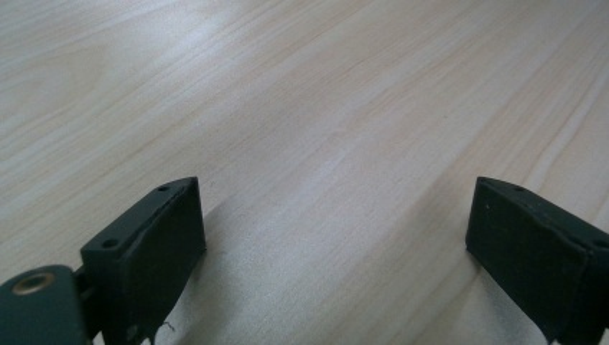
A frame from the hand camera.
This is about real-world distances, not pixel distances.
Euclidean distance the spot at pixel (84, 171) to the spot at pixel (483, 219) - 14.0 cm.
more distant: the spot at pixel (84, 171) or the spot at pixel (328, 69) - The spot at pixel (328, 69).
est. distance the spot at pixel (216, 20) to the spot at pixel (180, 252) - 12.7 cm.
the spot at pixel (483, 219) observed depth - 8.4 cm.
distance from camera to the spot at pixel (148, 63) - 14.5 cm.
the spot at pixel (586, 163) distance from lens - 11.9 cm.
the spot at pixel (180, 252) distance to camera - 7.8 cm.
